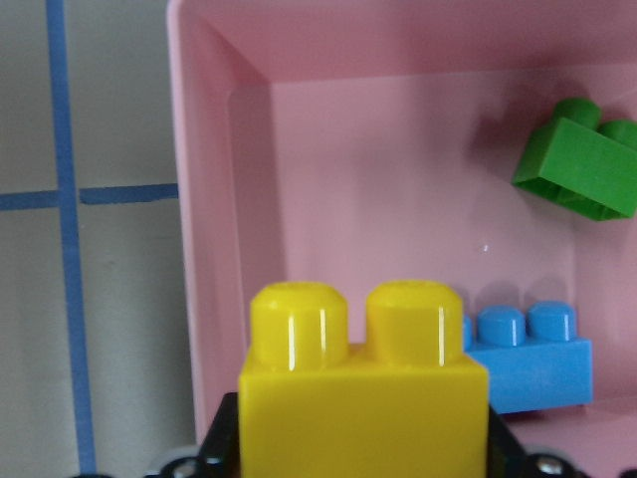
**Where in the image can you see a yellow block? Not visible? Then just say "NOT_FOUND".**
(363, 399)

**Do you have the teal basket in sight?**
no

